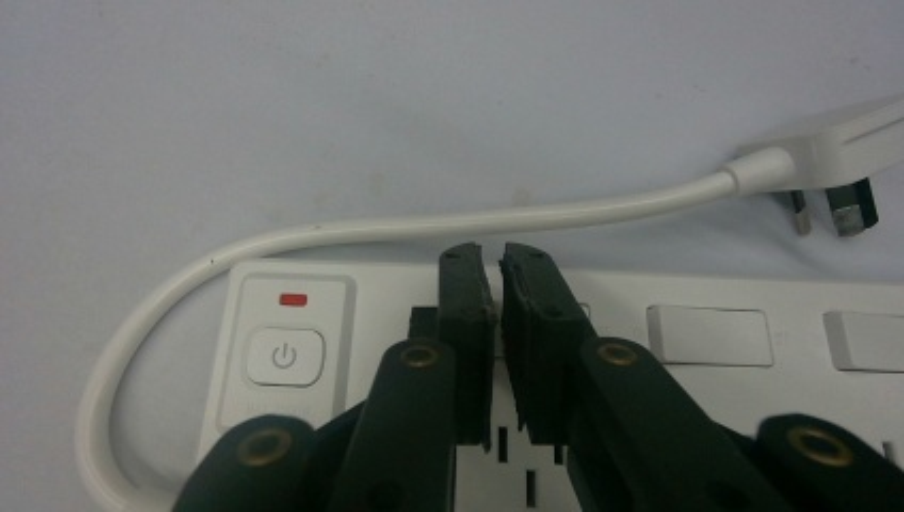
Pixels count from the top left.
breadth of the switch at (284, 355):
1.8 cm
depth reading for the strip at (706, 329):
11.3 cm
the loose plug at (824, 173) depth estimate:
12.3 cm
